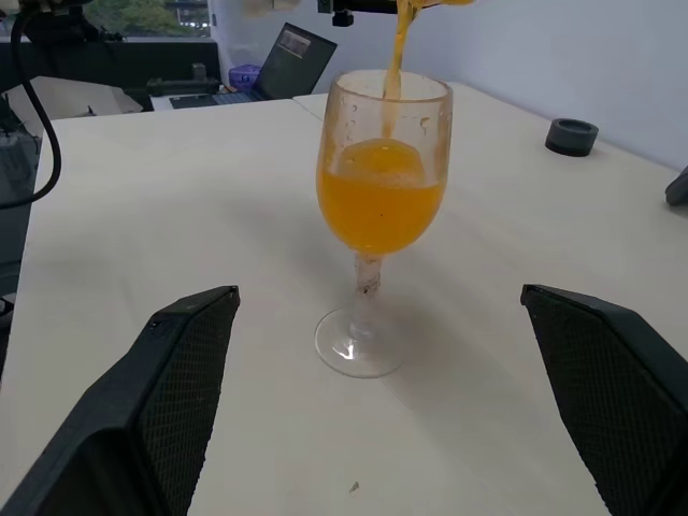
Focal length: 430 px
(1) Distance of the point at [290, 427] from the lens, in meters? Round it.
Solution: 0.23
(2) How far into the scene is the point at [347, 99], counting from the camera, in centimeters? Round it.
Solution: 19
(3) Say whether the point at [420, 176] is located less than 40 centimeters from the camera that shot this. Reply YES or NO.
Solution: YES
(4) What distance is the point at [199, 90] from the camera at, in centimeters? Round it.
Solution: 101
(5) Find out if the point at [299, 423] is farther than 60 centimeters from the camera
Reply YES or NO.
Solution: NO
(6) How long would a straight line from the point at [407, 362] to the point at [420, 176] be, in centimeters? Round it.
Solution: 13
